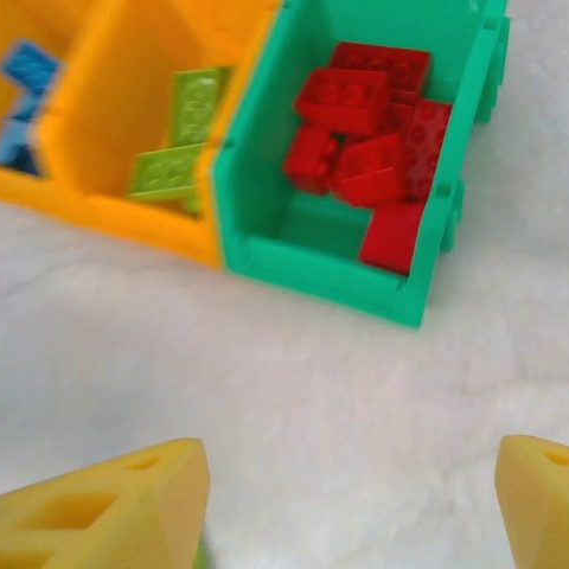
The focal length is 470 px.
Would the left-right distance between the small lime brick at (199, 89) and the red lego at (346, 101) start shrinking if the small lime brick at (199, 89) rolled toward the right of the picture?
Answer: Yes
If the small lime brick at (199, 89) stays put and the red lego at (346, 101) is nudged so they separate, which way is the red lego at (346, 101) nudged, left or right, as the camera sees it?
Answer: Right
